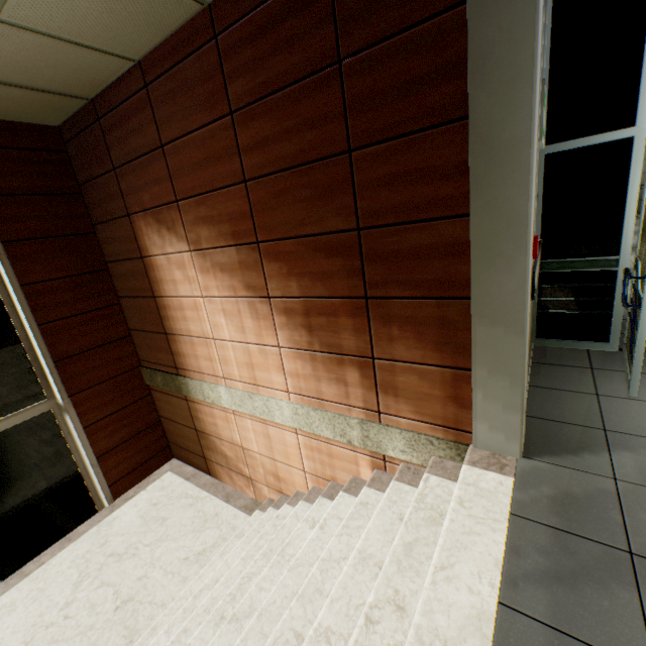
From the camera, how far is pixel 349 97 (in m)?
2.03

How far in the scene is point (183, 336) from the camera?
160 inches

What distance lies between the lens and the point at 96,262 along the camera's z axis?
4.45 metres

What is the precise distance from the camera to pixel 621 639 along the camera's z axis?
1247 millimetres

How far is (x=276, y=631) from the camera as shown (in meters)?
1.89

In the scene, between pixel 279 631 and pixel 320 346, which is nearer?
pixel 279 631

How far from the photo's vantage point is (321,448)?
3303mm

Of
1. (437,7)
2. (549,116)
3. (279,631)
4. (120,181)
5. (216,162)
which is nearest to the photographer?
(437,7)

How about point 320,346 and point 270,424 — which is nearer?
point 320,346

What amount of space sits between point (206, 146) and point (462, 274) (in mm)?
2390

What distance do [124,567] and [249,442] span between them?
1953mm

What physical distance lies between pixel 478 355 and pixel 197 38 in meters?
3.15

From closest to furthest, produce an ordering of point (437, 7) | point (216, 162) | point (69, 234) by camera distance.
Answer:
point (437, 7)
point (216, 162)
point (69, 234)

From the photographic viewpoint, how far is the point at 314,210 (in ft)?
7.98

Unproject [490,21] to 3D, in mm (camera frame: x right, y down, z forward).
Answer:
(794, -1433, 1536)

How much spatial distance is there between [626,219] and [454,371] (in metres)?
2.35

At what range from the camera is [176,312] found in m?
3.97

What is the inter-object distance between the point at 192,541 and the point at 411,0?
209 inches

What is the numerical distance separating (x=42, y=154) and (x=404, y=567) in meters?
5.56

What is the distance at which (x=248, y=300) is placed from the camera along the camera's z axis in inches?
125

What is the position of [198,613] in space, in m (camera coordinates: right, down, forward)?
(-1.04, 2.41, 2.69)

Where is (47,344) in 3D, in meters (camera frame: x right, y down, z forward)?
(-3.45, 0.27, 4.05)

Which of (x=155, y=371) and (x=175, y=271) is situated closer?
(x=175, y=271)
